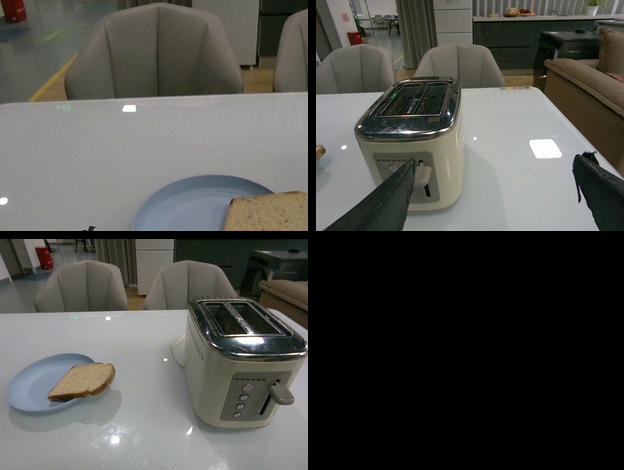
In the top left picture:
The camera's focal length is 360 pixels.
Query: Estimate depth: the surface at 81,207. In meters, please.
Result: Roughly 0.514 meters from the viewpoint.
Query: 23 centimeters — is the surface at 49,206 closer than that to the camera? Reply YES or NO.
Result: NO.
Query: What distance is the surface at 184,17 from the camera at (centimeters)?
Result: Somewhere near 103.5 centimeters.
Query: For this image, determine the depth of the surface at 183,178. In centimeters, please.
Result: It's about 51.0 centimeters away.
